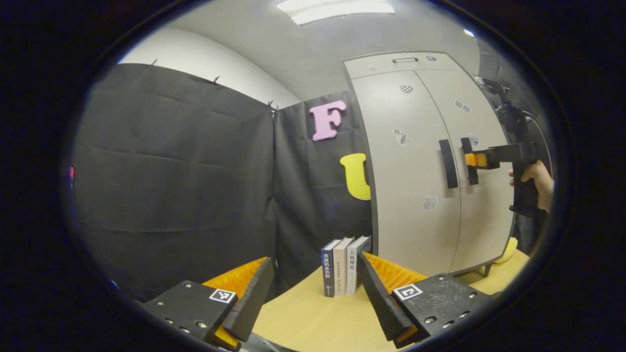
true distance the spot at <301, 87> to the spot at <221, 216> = 271.7 cm.
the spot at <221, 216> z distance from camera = 77.0 cm.
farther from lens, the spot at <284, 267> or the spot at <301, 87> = The spot at <301, 87>.
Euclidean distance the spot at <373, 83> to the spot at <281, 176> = 89.9 cm.
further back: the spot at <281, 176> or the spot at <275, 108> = The spot at <275, 108>.
